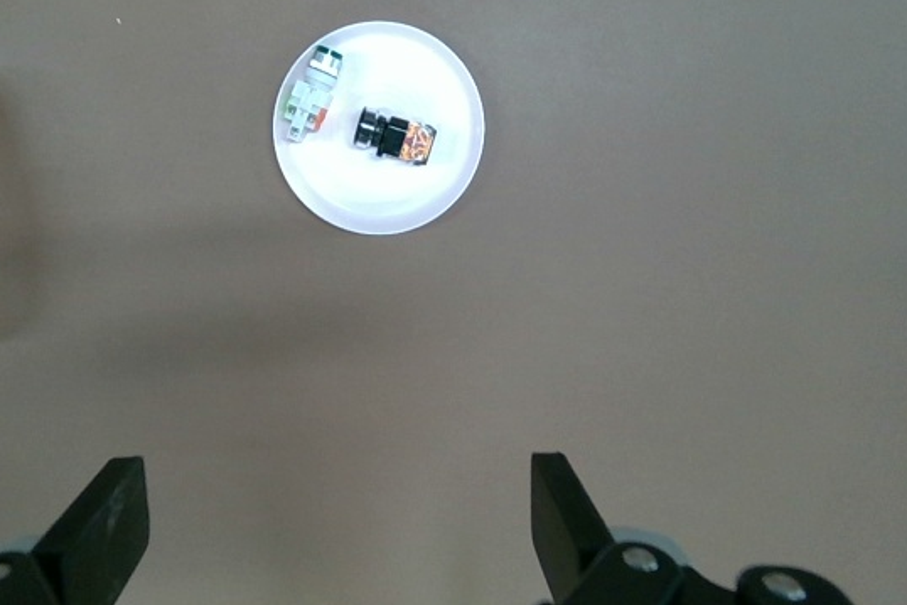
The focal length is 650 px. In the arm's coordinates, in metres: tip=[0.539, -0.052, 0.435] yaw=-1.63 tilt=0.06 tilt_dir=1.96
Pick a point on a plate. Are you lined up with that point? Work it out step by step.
Plate: pixel (344, 199)
Where the gripper would land: (388, 230)
Offset right in the image ~ -0.040 m
Offset up in the image ~ 0.027 m
Image right, in the arm's axes = (cos(yaw), sin(yaw)) = (cos(-1.63), sin(-1.63)) = (-0.059, -0.998)
Image up, in the arm's axes = (-sin(yaw), cos(yaw)) = (0.998, -0.059)
Move = offset right * image right + offset up * image up = -0.040 * (-0.059, -0.998) + 0.027 * (0.998, -0.059) = (0.029, 0.038) m
Goal = tip + move = (0.539, -0.052) + (0.029, 0.038) = (0.568, -0.014) m
Distance to move = sqrt(0.029**2 + 0.038**2) = 0.048 m
Lined up (within 0.02 m)? 0.048 >= 0.02, so no
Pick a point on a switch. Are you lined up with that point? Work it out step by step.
Switch: pixel (395, 140)
Where the gripper would land: (388, 230)
Offset right in the image ~ 0.007 m
Offset up in the image ~ 0.079 m
Image right, in the arm's axes = (cos(yaw), sin(yaw)) = (cos(-1.63), sin(-1.63)) = (-0.059, -0.998)
Image up, in the arm's axes = (-sin(yaw), cos(yaw)) = (0.998, -0.059)
Move = offset right * image right + offset up * image up = 0.007 * (-0.059, -0.998) + 0.079 * (0.998, -0.059) = (0.078, -0.012) m
Goal = tip + move = (0.539, -0.052) + (0.078, -0.012) = (0.617, -0.064) m
Distance to move = sqrt(0.078**2 + (-0.012)**2) = 0.079 m
Lined up (within 0.02 m)? 0.079 >= 0.02, so no
